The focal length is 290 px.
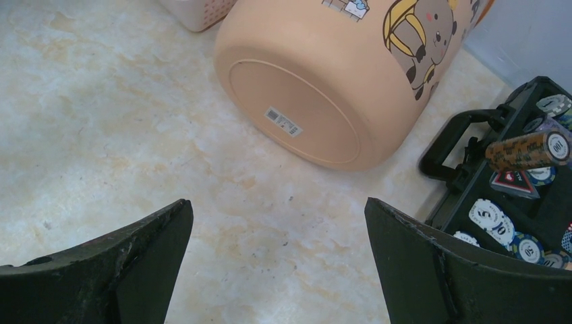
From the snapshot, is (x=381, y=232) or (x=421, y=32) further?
(x=421, y=32)

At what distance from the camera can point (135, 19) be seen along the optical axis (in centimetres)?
42.3

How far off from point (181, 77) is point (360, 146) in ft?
0.910

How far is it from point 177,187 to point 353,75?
0.253 metres

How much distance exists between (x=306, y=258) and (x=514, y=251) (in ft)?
0.792

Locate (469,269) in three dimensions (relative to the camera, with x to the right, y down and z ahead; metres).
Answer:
(0.042, 0.024, 0.066)

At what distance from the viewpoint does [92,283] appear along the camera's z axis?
0.232ft

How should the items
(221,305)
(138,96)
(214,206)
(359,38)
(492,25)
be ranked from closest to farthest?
(359,38), (221,305), (214,206), (138,96), (492,25)

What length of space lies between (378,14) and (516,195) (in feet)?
1.015

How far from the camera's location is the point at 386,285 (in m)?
0.121

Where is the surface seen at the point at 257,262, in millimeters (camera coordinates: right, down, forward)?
(-34, 116, 343)

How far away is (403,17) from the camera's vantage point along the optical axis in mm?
211

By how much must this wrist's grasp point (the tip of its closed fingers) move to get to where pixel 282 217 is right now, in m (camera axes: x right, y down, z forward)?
(0.000, 0.046, 0.214)

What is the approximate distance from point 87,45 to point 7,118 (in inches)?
5.33

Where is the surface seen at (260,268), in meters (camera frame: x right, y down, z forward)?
(-0.031, 0.123, 0.341)

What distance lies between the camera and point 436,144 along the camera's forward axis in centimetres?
41.3

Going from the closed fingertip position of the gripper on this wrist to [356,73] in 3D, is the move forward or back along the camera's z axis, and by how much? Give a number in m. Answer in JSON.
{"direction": "forward", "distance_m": 0.056}

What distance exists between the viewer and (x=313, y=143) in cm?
31.7

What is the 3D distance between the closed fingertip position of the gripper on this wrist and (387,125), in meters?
0.128

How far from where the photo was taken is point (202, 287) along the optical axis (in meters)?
0.327

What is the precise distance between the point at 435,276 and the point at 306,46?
6.66 inches

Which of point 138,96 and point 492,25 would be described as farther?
point 492,25

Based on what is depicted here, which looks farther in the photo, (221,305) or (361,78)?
(221,305)

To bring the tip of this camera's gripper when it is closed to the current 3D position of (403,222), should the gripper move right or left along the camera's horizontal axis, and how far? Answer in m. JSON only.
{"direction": "right", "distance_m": 0.046}

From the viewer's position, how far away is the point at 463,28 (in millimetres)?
262

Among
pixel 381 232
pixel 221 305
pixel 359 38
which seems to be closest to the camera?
pixel 381 232

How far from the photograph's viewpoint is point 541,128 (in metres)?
0.373
